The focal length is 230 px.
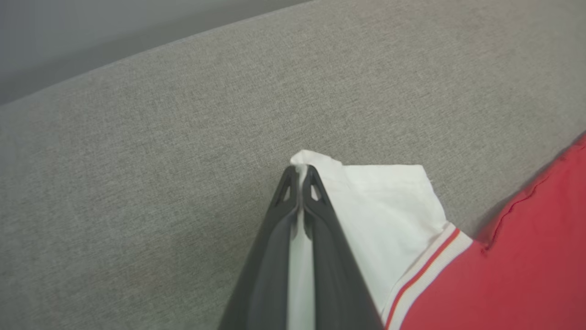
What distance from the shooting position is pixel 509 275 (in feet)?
0.519

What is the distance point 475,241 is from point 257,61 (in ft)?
0.704

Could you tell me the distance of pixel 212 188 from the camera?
0.479ft

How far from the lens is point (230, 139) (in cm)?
15.6

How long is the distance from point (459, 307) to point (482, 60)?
214 mm

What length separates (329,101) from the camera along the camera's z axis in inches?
6.80

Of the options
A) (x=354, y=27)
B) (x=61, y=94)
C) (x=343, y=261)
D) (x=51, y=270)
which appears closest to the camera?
(x=343, y=261)

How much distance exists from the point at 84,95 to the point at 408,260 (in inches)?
10.11

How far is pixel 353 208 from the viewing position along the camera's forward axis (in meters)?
0.147

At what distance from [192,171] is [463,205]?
19.8 centimetres

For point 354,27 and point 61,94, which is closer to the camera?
point 61,94

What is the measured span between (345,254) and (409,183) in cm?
11.5

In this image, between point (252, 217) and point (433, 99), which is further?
point (433, 99)

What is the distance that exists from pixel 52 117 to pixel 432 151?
0.922 ft

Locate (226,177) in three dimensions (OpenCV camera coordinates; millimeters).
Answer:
(-44, 13, 149)

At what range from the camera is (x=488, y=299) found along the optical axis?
0.151 m

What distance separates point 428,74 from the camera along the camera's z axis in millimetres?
191

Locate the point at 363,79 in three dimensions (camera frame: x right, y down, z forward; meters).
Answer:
(0.058, -0.064, 0.182)

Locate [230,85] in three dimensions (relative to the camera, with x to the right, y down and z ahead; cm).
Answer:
(-4.7, -5.5, 17.0)

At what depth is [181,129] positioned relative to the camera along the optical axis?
155mm

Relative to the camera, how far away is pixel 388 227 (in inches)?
5.87

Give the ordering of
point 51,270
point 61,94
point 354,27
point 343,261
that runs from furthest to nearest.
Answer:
1. point 354,27
2. point 61,94
3. point 51,270
4. point 343,261

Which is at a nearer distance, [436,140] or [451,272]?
[451,272]
